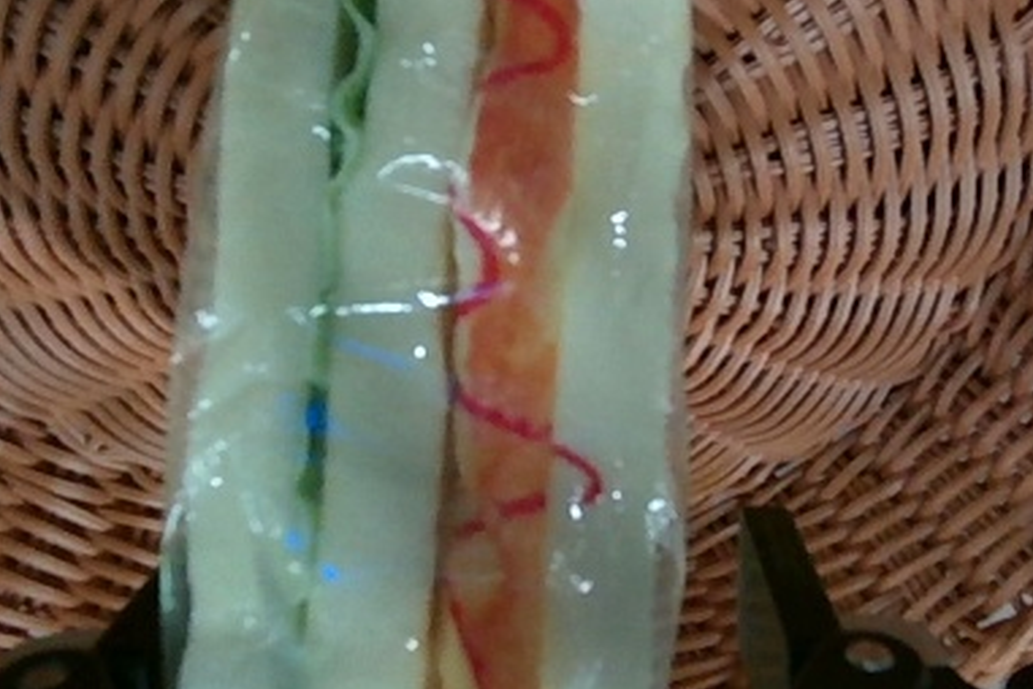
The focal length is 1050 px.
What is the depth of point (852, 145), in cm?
17.6
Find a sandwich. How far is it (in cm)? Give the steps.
Location: (424, 562)
Opposite edges: (191, 270), (682, 280)
Span in the image = √((682 - 191)² + (280 - 270)²) = 491 px
Physical span ≈ 5.4 cm
Distance = focal length · physical span / span in the image = 1050 · 5.4 / 491 = 11.5 cm
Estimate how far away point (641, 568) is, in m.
0.11
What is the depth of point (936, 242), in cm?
19.2
